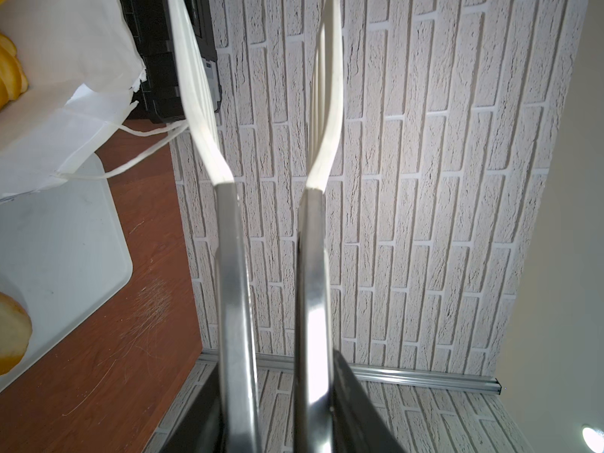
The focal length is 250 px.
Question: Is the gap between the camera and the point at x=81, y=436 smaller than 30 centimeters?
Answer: No

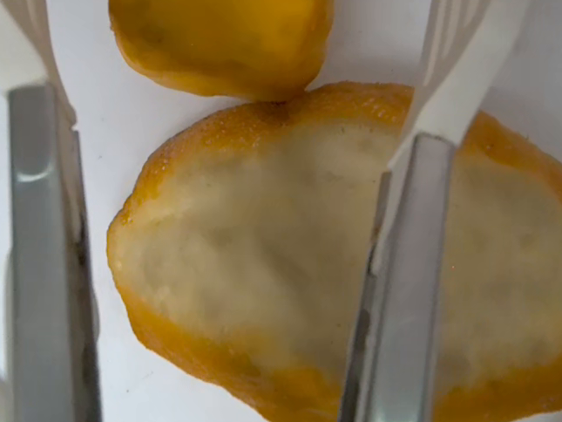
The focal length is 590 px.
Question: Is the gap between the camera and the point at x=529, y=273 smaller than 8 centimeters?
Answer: No

